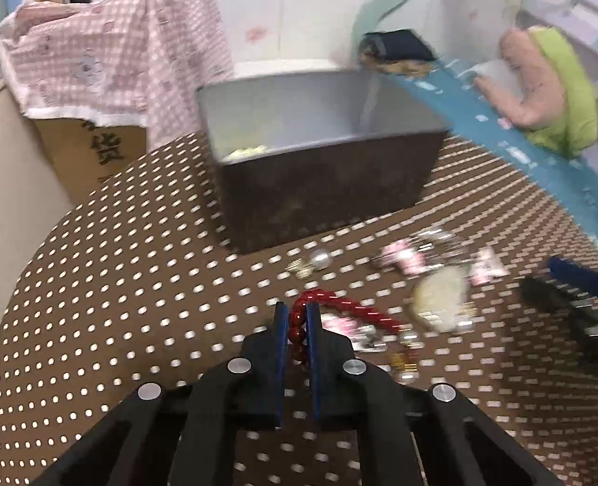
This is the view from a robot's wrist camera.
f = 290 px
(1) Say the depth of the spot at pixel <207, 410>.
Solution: 5.7 centimetres
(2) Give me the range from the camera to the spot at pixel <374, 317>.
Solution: 14.4 centimetres
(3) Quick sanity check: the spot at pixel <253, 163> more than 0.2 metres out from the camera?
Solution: nope
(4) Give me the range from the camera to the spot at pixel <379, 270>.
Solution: 16.9 centimetres
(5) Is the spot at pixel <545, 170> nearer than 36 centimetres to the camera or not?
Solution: nope
